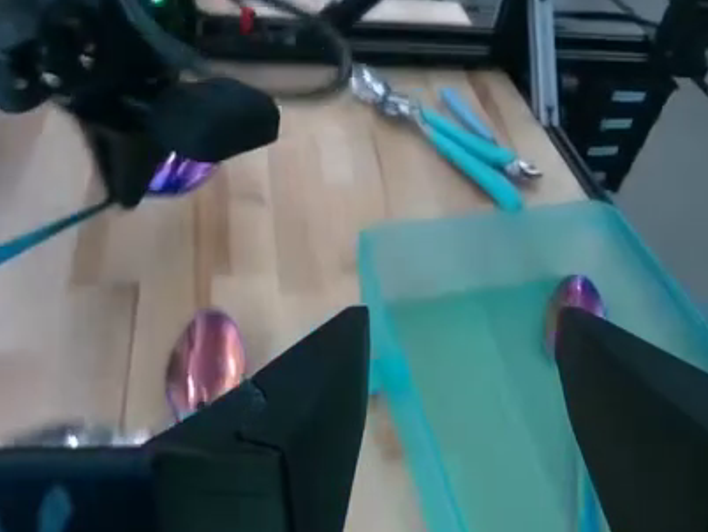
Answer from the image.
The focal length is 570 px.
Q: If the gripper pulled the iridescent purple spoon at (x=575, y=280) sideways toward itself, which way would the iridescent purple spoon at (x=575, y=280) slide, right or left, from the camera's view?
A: left
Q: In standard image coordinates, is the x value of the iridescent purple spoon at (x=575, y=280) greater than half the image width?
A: yes
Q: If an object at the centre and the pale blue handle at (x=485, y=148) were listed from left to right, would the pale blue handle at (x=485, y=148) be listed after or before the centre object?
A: after
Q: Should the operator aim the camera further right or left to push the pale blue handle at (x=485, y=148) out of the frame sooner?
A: left
